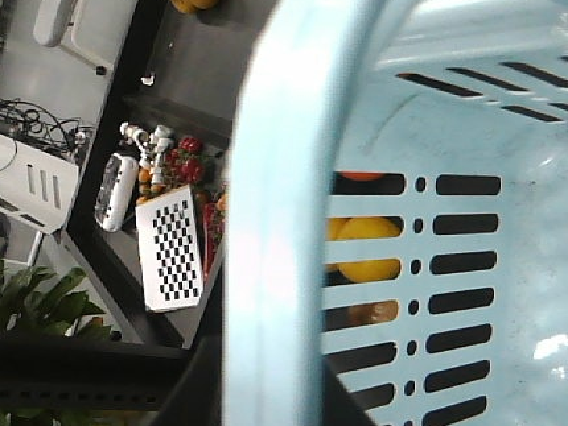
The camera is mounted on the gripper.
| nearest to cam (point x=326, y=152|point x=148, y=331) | point x=326, y=152 |
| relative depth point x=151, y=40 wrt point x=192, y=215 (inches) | 14.7 |
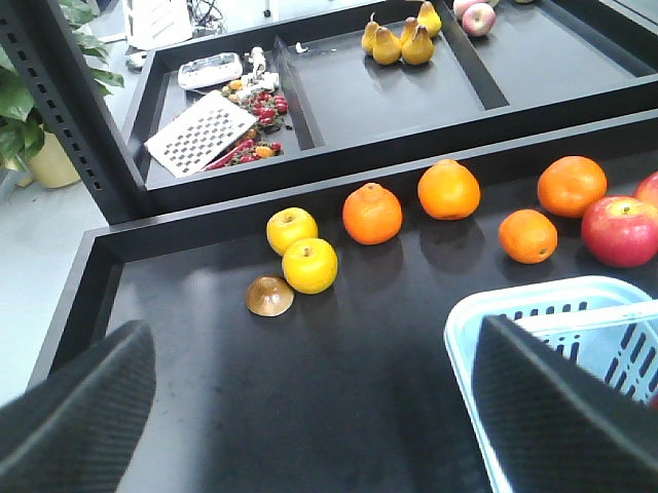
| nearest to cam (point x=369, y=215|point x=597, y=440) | point x=597, y=440 |
